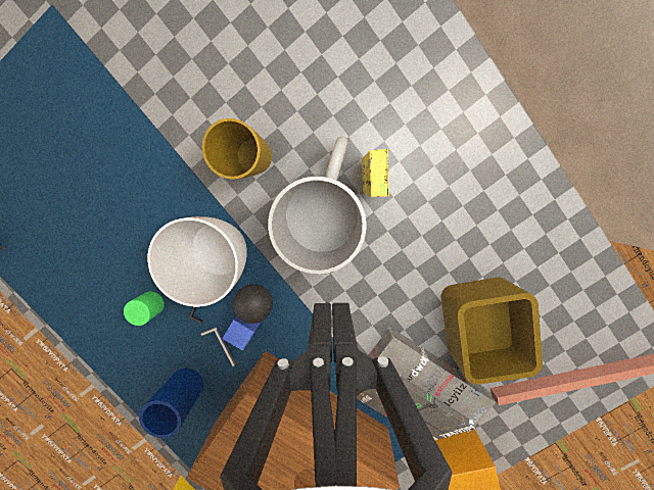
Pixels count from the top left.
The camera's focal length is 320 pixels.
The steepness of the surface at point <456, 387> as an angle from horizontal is 0 degrees.
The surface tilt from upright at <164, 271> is 4 degrees.
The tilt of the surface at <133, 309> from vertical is 90 degrees.
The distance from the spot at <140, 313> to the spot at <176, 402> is 9.5 centimetres.
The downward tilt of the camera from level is 79 degrees.
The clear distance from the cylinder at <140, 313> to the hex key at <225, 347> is 4.9 centimetres.
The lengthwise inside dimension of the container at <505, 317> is 7.3 centimetres.
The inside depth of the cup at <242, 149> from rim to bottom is 6.9 centimetres.
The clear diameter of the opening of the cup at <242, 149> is 4.2 centimetres.
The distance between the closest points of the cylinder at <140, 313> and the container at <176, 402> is 6.8 centimetres.
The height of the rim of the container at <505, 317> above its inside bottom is 4.4 centimetres.
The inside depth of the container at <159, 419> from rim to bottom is 5.6 centimetres.
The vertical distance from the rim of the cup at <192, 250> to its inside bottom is 6.1 centimetres.
